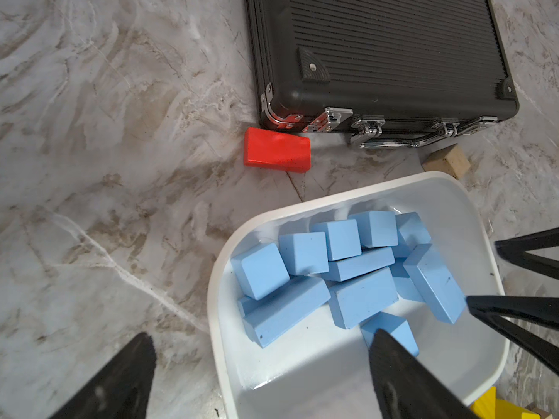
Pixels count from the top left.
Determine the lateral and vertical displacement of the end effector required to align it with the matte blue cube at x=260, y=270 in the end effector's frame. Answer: left by 0.2 cm, down by 4.2 cm
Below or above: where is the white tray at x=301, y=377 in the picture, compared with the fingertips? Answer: below
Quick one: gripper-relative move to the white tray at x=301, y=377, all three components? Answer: right by 3.2 cm, down by 13.5 cm, forward by 6.5 cm
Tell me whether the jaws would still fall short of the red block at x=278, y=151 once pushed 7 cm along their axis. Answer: yes
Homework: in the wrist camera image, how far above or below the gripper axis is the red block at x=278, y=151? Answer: up by 1.6 cm
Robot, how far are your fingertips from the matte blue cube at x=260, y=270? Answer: 9.3 cm
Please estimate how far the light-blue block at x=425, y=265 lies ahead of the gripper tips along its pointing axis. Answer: 11.4 cm
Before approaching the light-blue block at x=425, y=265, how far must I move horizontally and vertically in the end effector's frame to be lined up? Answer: right by 14.2 cm, down by 6.6 cm
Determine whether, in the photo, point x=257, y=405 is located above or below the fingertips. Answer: below
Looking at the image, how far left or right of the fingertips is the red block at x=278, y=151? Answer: right by 1.4 cm
